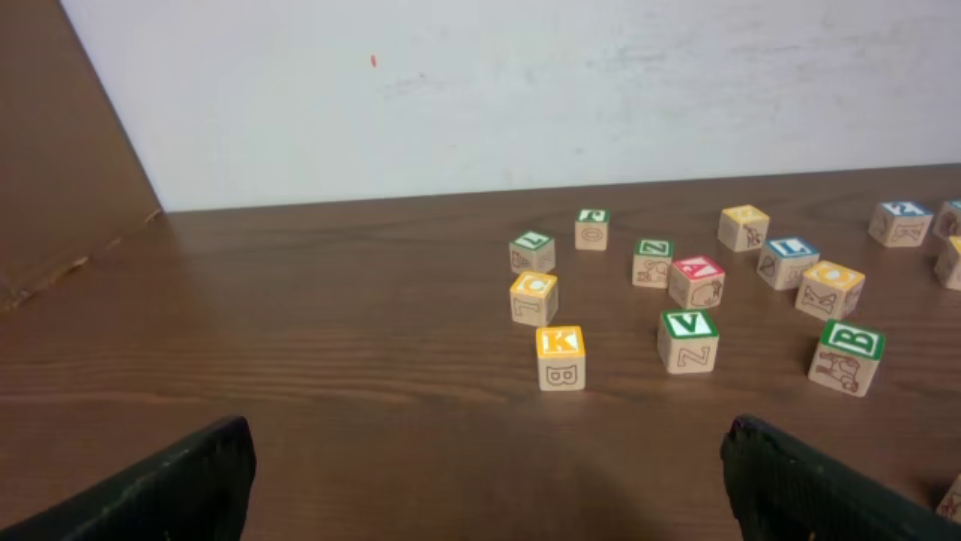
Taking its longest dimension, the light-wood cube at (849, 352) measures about 4.1 centimetres.
